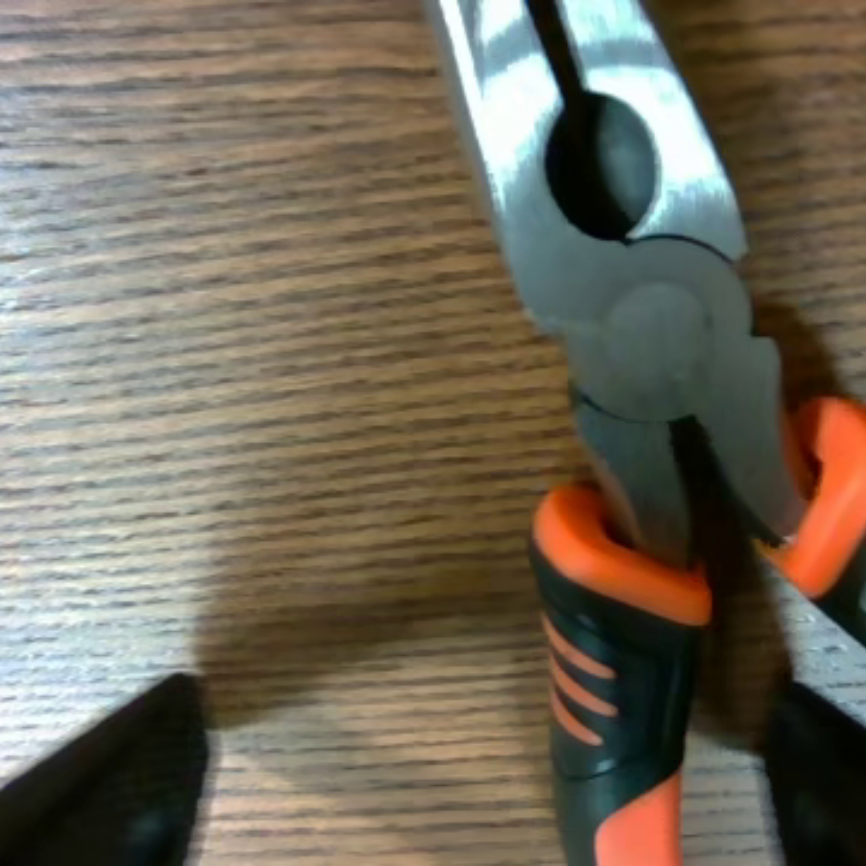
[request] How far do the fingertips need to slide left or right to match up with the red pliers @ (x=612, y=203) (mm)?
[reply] 11 mm to the right to line up with the red pliers @ (x=612, y=203).
